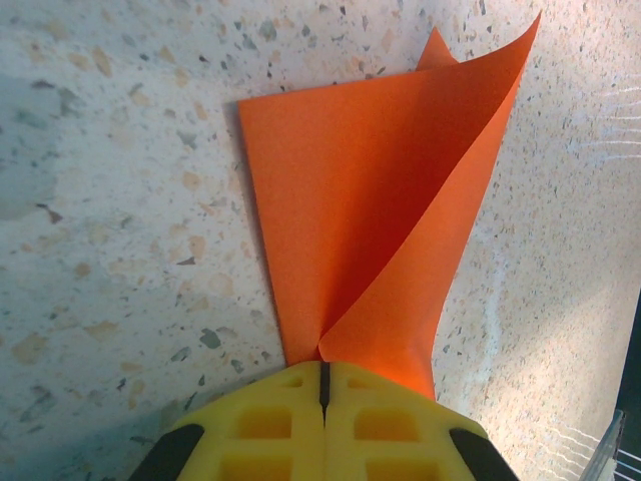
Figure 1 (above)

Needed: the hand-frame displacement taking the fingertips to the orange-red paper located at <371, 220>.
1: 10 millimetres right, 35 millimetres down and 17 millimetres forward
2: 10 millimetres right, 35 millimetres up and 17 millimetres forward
2: 10 millimetres right, 35 millimetres up and 17 millimetres forward
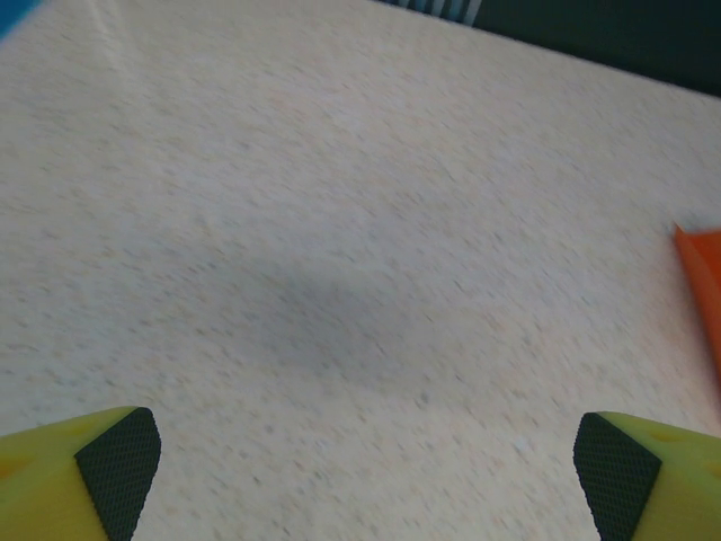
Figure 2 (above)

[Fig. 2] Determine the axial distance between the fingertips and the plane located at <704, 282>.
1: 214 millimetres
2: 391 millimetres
1: 214 millimetres
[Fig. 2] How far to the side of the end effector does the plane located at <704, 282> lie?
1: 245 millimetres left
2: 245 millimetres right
2: 245 millimetres right
